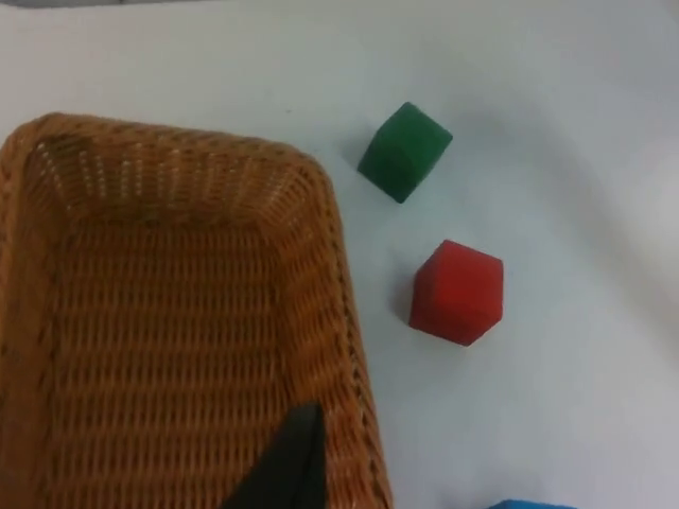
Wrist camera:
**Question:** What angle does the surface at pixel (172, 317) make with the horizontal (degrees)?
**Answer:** 1°

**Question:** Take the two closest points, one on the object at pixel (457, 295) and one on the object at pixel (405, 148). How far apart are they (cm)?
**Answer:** 6.7 centimetres

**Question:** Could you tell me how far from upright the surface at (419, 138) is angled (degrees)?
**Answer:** 88°

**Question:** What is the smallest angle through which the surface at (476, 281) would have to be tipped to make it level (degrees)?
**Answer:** 1°

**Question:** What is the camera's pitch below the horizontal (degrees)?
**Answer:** 51°

